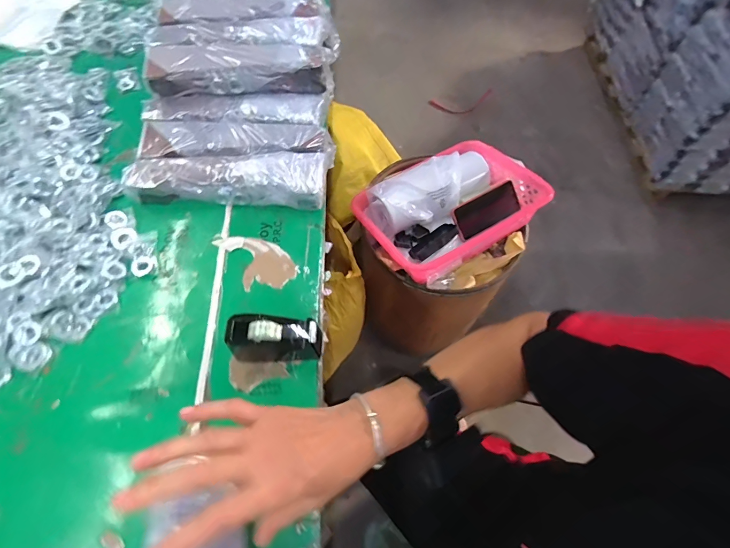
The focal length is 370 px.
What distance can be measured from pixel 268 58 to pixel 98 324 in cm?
49.7

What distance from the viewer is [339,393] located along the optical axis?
1.08 metres

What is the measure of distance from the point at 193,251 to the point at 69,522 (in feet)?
1.17

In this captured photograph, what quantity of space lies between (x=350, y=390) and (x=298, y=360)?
63.3 centimetres

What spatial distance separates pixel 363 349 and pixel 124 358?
2.296 ft

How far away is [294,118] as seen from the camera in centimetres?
63.2

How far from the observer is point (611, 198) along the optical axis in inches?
48.21

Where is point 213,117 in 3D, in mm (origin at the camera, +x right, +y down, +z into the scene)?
(-258, -266, 633)

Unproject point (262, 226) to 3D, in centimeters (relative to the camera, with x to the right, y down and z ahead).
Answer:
(-16.5, -7.6, 59.6)

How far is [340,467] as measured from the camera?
0.987 ft

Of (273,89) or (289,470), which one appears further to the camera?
(273,89)

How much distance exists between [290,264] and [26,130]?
0.52 m

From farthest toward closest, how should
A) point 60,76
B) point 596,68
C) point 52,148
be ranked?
point 596,68 → point 60,76 → point 52,148

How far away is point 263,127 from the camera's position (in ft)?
2.04

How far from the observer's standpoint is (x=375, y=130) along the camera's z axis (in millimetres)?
1044

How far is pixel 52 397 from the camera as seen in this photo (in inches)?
18.75

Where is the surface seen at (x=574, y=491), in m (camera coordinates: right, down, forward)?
(0.248, 0.259, 0.443)

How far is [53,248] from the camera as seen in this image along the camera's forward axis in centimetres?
53.7

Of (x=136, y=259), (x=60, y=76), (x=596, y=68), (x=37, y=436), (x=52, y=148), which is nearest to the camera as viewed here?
(x=37, y=436)

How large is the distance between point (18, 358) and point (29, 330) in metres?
0.04

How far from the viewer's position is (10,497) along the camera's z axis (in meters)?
0.42

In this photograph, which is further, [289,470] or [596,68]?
[596,68]

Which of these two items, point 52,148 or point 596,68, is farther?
point 596,68
